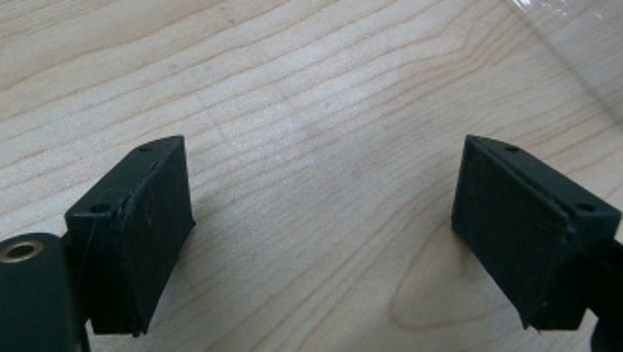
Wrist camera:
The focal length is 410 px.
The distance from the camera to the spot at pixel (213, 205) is 105 mm.
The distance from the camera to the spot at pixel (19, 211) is 101 mm.
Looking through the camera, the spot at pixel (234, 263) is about 99 mm away.
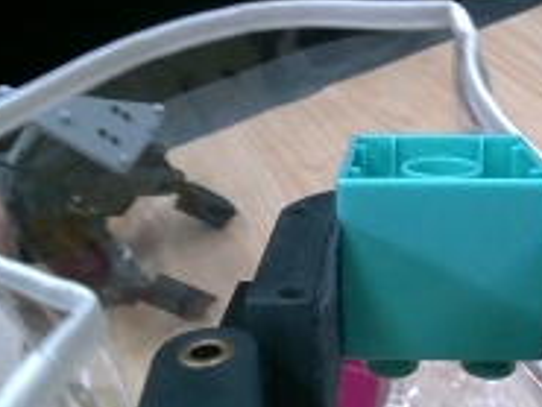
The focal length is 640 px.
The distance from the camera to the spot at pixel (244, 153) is 525 mm.
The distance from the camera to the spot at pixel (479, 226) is 85 mm.
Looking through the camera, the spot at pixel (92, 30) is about 1314 mm away.
